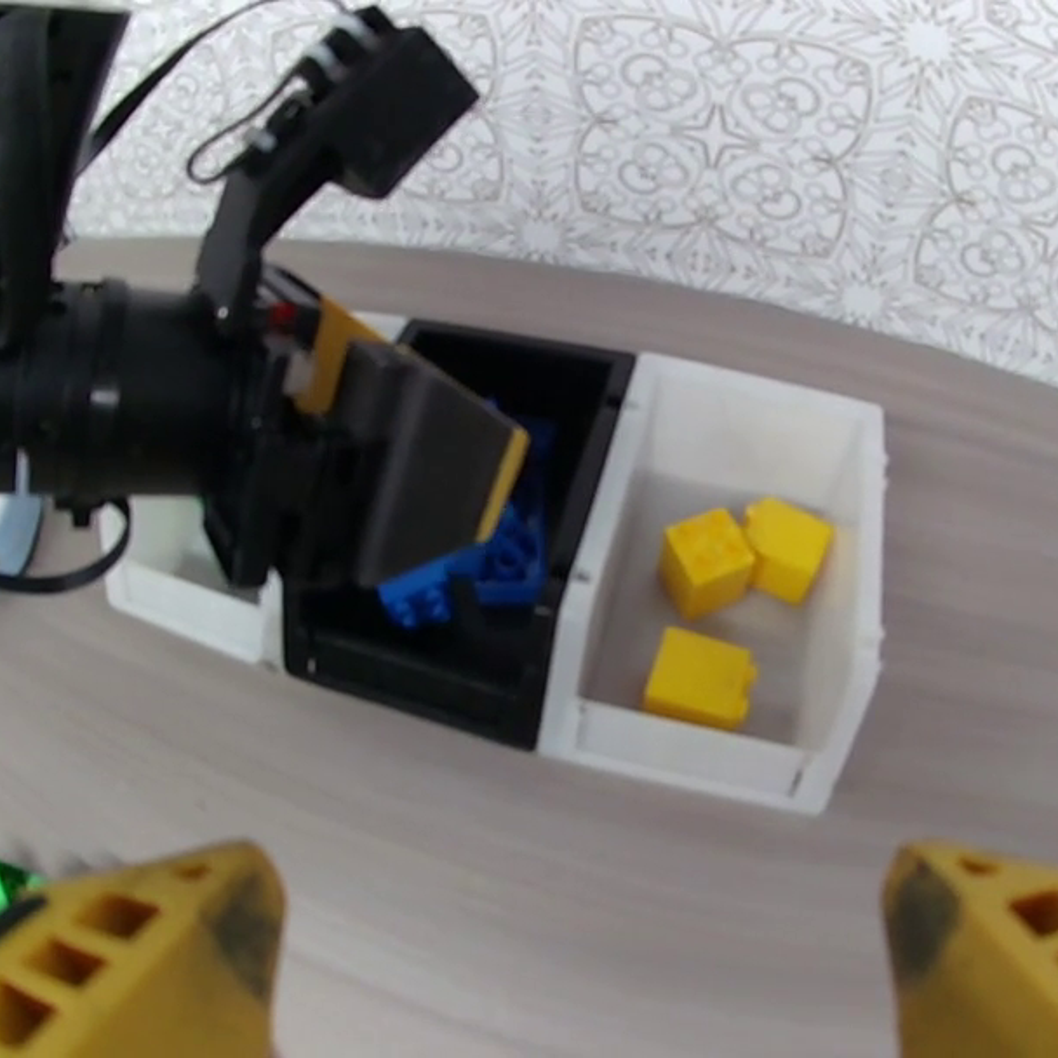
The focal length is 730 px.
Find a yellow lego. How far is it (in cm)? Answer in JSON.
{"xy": [700, 681], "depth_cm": 29.8}
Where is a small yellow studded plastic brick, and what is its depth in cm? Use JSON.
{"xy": [705, 555], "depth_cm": 32.0}
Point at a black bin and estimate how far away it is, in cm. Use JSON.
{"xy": [493, 648], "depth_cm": 33.8}
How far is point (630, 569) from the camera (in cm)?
36.2
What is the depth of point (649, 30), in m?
0.362
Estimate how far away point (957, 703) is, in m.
0.323
